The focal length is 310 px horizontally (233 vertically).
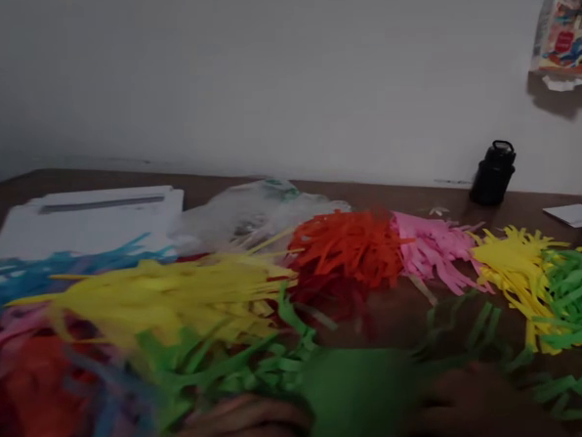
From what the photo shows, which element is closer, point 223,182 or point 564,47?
point 564,47

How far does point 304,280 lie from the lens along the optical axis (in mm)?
429

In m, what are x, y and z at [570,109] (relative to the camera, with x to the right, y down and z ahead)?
(0.646, -0.361, 0.550)

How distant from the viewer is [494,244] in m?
0.487

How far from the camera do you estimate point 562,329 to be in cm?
30.7

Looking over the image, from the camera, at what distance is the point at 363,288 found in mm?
436

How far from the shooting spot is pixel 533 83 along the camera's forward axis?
1.698ft

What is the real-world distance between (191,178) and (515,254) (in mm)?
1072

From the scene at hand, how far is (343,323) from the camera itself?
0.400 meters

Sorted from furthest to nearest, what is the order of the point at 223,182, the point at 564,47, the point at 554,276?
1. the point at 223,182
2. the point at 564,47
3. the point at 554,276

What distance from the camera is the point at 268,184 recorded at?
0.590m

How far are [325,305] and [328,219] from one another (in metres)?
0.169

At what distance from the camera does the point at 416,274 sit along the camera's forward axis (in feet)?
1.467

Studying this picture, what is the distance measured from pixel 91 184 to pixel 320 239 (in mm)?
2492

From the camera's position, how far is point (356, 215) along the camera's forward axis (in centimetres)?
52.6

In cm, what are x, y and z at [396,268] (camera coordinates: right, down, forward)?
(14.0, 10.2, 45.6)

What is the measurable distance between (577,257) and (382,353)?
1.076 ft

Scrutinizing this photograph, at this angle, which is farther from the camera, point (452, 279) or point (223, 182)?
point (223, 182)

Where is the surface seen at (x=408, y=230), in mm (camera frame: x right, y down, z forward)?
(171, 31, 491)

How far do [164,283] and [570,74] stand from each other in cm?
79.7

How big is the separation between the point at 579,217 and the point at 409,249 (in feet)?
1.652

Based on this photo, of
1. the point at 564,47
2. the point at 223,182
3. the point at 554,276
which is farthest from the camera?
the point at 223,182
